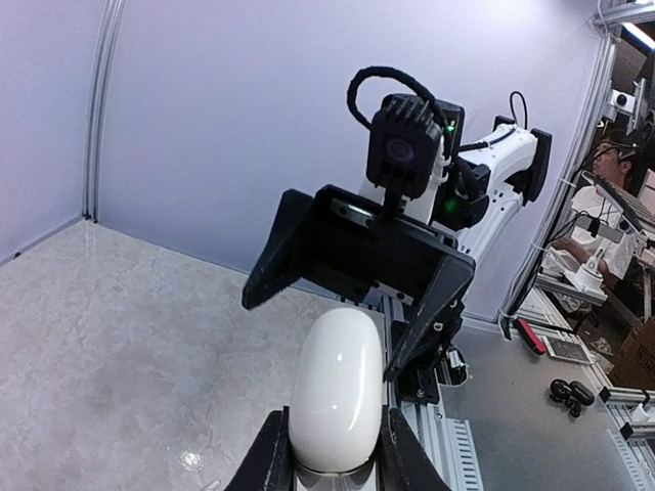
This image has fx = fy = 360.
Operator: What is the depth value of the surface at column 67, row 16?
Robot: The estimated depth of the surface at column 67, row 16 from the camera is 465 millimetres.
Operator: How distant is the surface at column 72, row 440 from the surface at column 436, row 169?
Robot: Taking depth into account, the surface at column 436, row 169 and the surface at column 72, row 440 are 434 millimetres apart.
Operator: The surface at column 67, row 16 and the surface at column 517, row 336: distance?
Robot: A string stretched from the surface at column 67, row 16 to the surface at column 517, row 336 would measure 1174 millimetres.
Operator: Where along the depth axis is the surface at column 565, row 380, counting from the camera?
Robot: The surface at column 565, row 380 is at a depth of 615 millimetres.
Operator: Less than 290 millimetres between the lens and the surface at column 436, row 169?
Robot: Yes
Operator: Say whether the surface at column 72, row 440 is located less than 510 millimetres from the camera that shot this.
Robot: Yes
